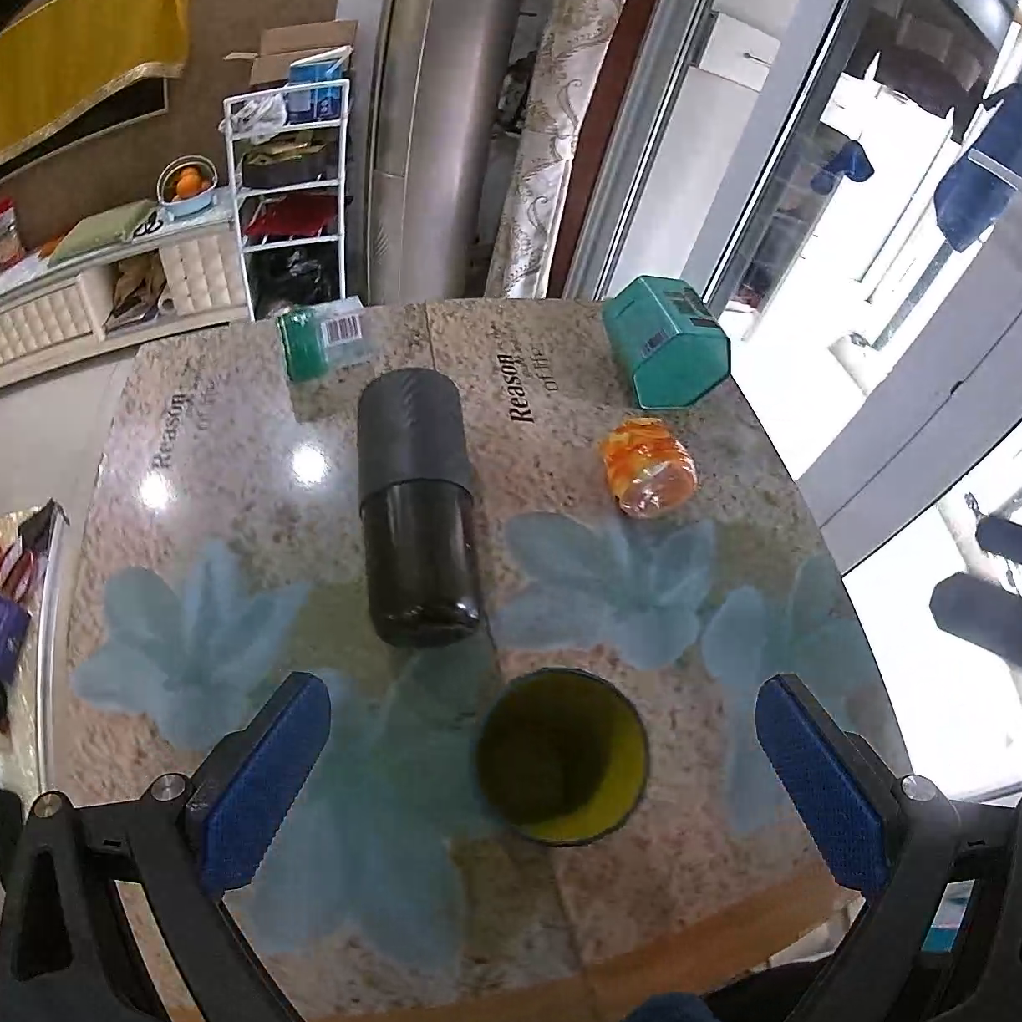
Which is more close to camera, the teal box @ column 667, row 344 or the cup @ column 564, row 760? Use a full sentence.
The nearer to the camera, of the teal box @ column 667, row 344 and the cup @ column 564, row 760, is the cup.

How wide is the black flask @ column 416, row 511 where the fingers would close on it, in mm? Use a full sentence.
The estimated width of the black flask @ column 416, row 511 is 73 millimeters.

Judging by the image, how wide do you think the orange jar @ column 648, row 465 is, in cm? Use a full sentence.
The orange jar @ column 648, row 465 has a width of 6.4 centimeters.

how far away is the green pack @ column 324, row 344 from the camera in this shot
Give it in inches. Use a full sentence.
In this image, the depth of the green pack @ column 324, row 344 is roughly 14.8 inches.

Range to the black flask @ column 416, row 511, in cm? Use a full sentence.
From the viewpoint of this photo, the black flask @ column 416, row 511 is 29.1 centimeters away.

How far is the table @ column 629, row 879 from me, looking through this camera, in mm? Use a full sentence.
In this image, the depth of the table @ column 629, row 879 is roughly 266 millimeters.

